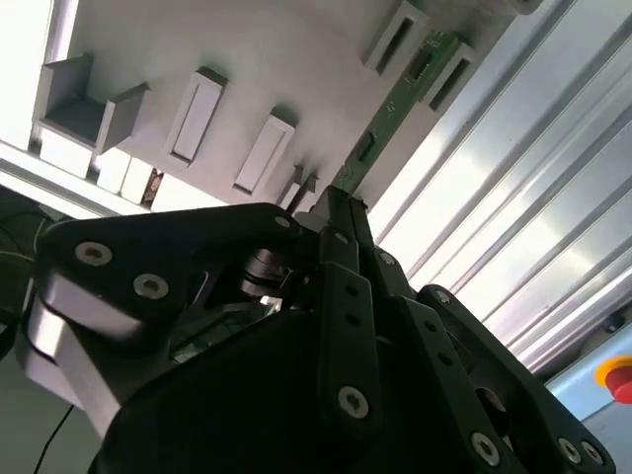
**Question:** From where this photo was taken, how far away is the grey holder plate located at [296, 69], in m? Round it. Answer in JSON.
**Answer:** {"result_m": 0.22}

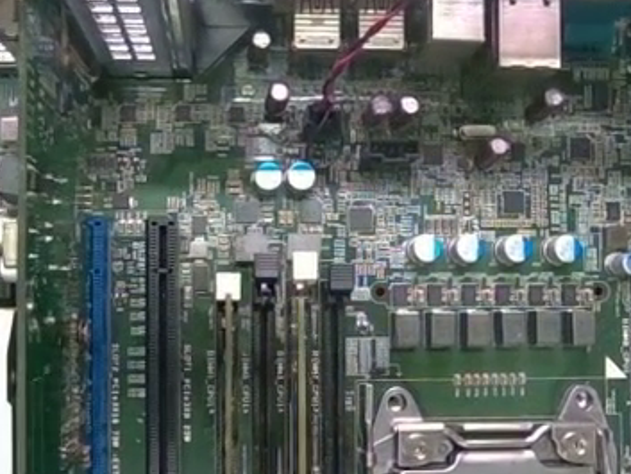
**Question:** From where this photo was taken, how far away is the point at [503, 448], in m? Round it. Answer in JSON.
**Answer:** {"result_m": 0.21}

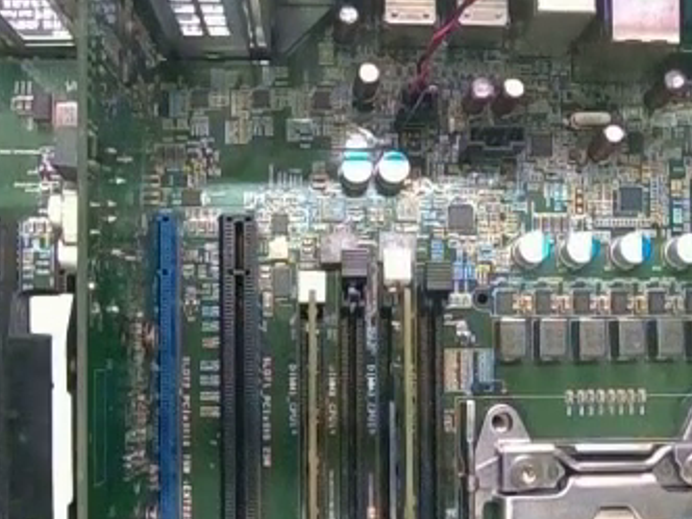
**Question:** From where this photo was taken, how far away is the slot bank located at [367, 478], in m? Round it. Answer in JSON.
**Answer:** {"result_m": 0.21}

